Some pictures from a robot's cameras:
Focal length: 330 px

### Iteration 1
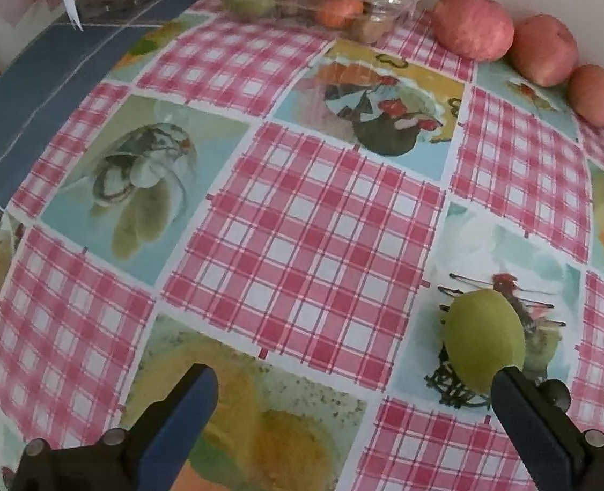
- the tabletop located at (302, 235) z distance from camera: 17.1 centimeters
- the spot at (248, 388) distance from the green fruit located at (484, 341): 10.8 centimeters

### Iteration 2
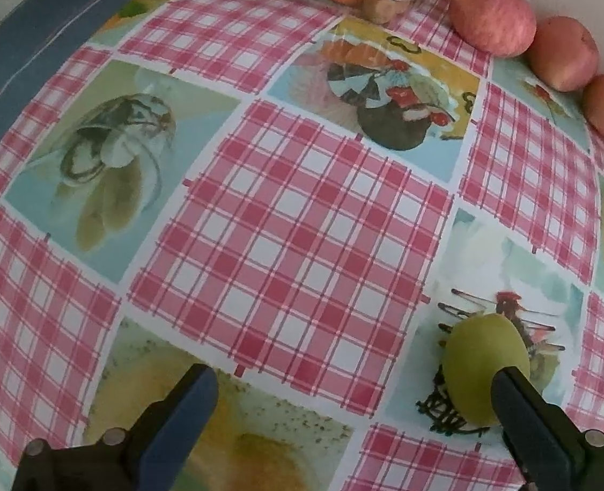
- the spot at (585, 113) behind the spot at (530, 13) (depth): 4.4 centimeters
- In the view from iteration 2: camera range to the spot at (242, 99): 16.8 centimeters
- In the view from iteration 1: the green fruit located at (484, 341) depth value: 12.0 centimeters
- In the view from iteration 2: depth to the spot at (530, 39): 18.6 centimeters
